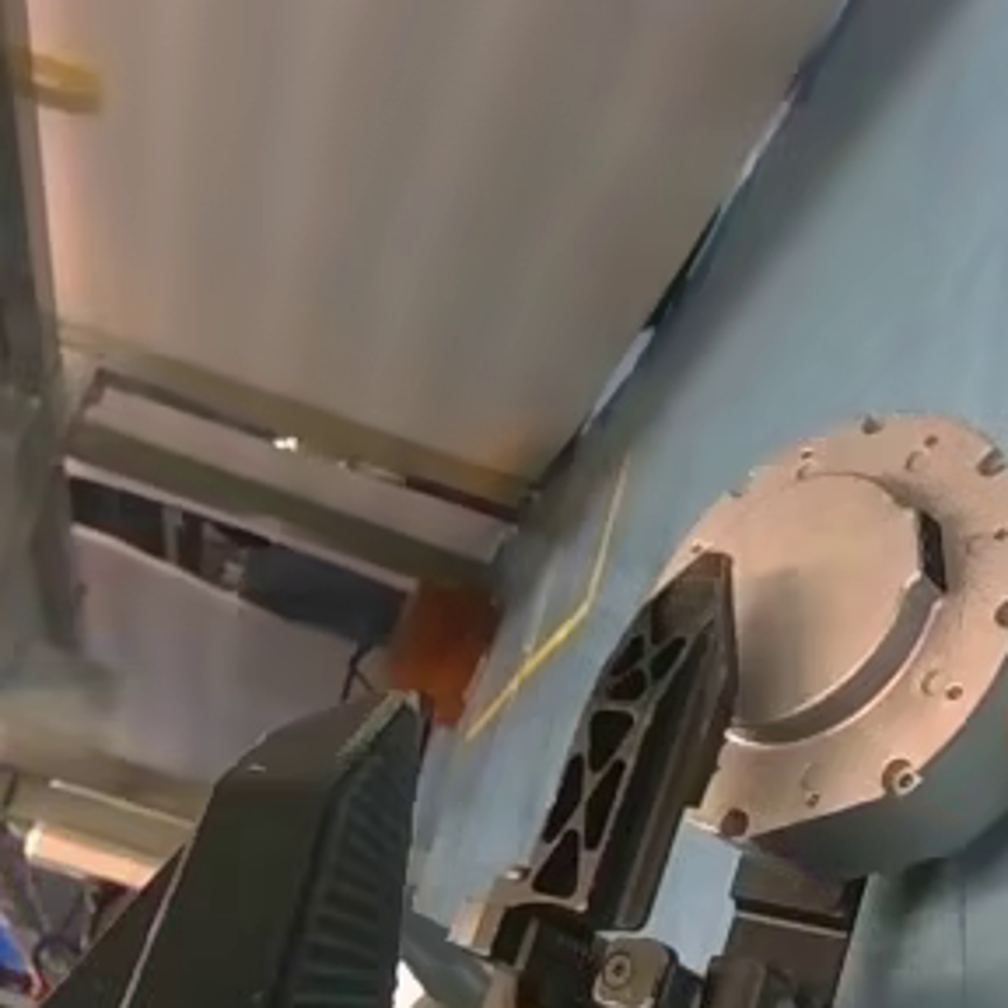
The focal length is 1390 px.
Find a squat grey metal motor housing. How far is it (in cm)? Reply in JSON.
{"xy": [904, 593], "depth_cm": 24.9}
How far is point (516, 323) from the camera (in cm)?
92.5
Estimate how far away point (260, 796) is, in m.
0.08
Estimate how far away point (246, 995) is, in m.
0.07
